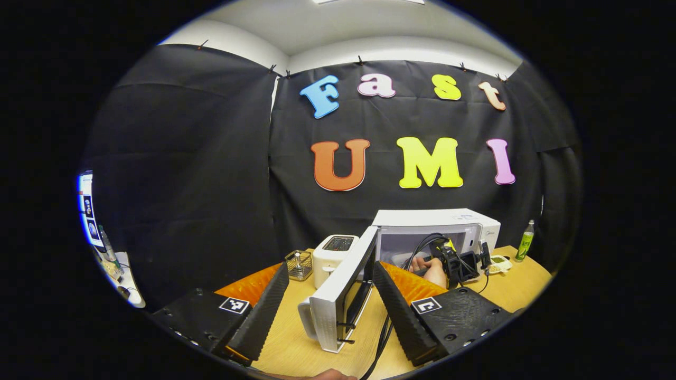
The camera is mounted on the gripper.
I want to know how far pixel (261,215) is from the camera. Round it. Pixel (261,215) has a depth from the camera of 89 centimetres.
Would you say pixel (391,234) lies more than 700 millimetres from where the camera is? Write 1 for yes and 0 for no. 0
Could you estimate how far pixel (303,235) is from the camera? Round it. Pixel (303,235) sits 96 centimetres from the camera.
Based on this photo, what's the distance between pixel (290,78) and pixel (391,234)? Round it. Pixel (290,78) and pixel (391,234) sit about 137 centimetres from each other.
